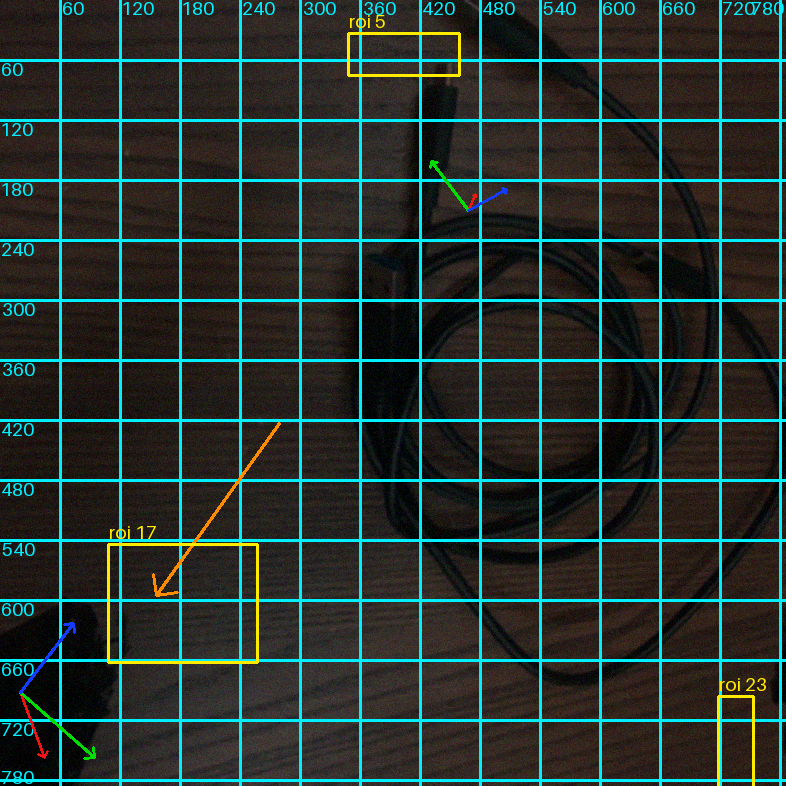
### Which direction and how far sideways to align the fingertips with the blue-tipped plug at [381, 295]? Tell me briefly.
Best guess: 0.020 m to the left.

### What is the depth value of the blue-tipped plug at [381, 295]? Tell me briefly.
It's roughly 0.202 m from the lens.

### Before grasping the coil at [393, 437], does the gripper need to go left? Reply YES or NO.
YES

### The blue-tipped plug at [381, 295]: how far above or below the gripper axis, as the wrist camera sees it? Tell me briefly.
I'd say 0.008 m up.

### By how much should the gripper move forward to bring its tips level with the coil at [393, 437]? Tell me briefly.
Around 0.123 m to go.

